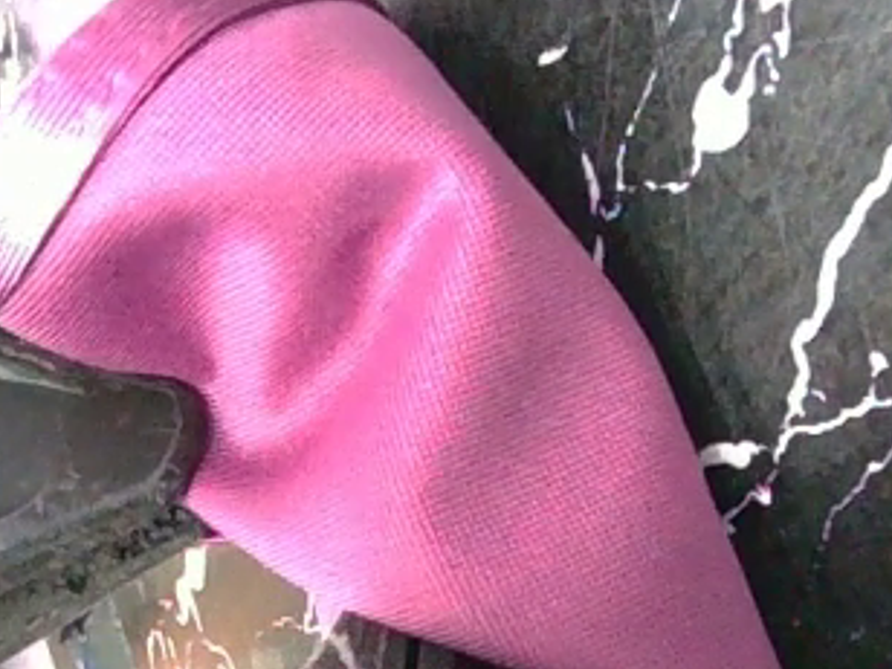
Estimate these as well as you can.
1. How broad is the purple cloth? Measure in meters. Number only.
0.042
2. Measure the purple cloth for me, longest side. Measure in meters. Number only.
0.080
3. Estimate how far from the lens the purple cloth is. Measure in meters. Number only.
0.107
